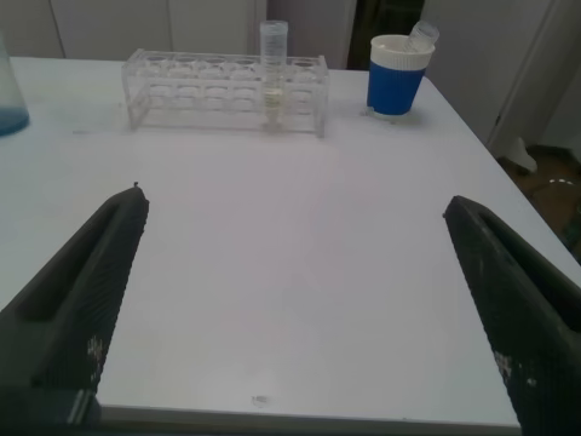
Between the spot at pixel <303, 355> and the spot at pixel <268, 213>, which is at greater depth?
the spot at pixel <268, 213>
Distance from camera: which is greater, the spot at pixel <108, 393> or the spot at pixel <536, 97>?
the spot at pixel <536, 97>
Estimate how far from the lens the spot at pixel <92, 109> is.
about 506 mm
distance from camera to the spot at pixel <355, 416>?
about 225 mm
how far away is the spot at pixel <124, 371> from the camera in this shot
about 234 mm
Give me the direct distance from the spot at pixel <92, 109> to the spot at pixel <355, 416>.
about 485 mm
